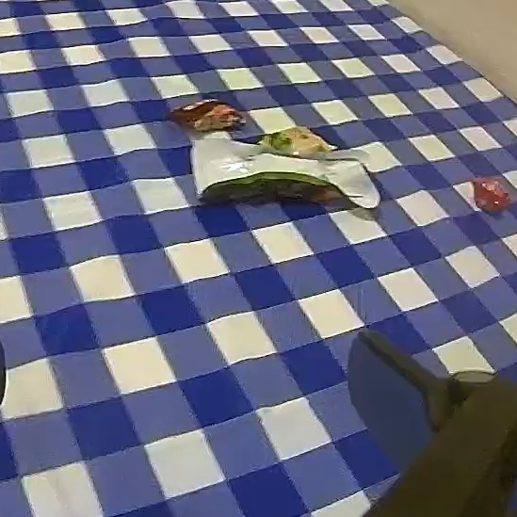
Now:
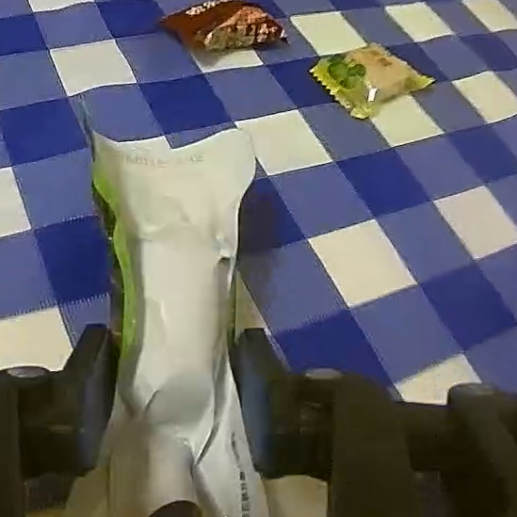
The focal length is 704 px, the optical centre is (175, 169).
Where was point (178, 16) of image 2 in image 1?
[179, 110]
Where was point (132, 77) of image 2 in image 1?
[153, 145]
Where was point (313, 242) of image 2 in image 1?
[254, 232]
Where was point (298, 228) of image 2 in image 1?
[246, 225]
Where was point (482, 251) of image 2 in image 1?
[356, 240]
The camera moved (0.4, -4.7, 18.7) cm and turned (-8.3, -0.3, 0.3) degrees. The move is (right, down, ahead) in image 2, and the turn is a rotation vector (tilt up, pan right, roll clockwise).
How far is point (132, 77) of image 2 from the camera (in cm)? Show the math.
Same point in image 1: (153, 145)
Lens distortion: small
With the camera's turn undone = (153, 145) rotated by (8.3, 0.3, -0.3) degrees = (156, 42)
Parallax in y = 42 − 77 = -35 px
Pixels from centre = 42 − 169 = -127 px
Depth = (focal length × move down − pixels from centre × move ahead) ÷ parallax = (704 × (-4.7) − (-127) × 18.7) ÷ (-35) = (-3308.8 − (-2374.9)) ÷ (-35) = -933.9 ÷ (-35) = 26.7 cm
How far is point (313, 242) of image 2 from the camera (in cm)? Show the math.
Same point in image 1: (254, 232)
Lens distortion: small
With the camera's turn undone = (254, 232) rotated by (8.3, 0.3, -0.3) degrees = (258, 129)
Parallax in y = 129 − 242 = -113 px
Pixels from centre = 129 − 169 = -40 px
Depth = (focal length × move down − pixels from centre × move ahead) ÷ parallax = (704 × (-4.7) − (-40) × 18.7) ÷ (-113) = (-3308.8 − (-748)) ÷ (-113) = -2560.8 ÷ (-113) = 22.7 cm
